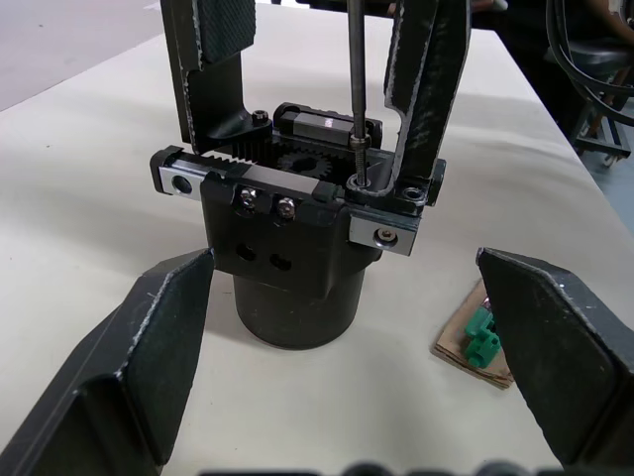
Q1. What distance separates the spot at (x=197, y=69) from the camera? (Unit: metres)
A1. 0.095

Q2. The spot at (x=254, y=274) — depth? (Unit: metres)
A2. 0.109

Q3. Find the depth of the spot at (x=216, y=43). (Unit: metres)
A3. 0.095

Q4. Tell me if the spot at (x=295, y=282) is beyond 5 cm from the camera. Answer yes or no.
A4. yes

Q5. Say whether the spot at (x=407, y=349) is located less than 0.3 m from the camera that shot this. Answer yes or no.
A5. yes

